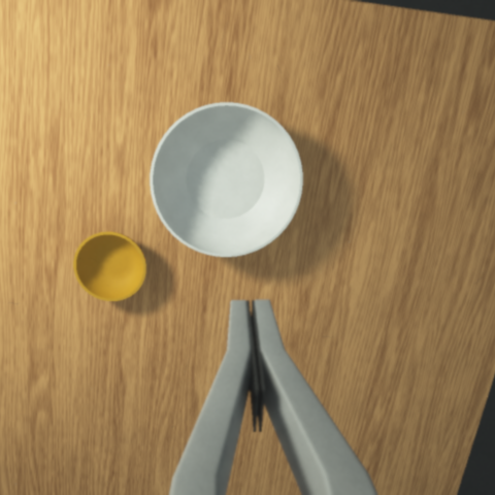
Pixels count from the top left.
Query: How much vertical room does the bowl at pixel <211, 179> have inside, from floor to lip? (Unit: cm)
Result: 4.3
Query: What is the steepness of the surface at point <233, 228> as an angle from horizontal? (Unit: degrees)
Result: 34
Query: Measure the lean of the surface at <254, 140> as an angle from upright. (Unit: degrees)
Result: 58
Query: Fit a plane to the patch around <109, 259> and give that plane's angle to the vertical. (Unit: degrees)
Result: 90
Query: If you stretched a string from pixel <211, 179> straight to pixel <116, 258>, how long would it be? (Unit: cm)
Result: 14.4
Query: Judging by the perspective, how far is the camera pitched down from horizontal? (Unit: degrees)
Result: 76
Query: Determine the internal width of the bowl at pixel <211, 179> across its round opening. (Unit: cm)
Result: 14.9
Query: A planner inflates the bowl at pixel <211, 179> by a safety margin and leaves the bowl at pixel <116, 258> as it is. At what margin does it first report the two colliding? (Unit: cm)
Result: 4.3
